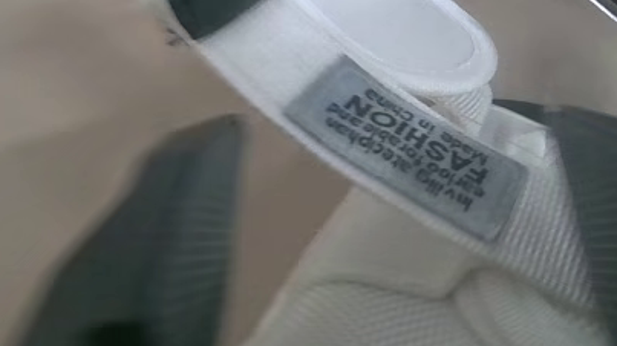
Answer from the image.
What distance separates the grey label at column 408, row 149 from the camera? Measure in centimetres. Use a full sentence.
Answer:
Along the camera's viewing axis, the grey label at column 408, row 149 is 9.1 centimetres out.
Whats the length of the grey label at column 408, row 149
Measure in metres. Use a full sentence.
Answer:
The longest measurement of the grey label at column 408, row 149 is around 0.036 metres.
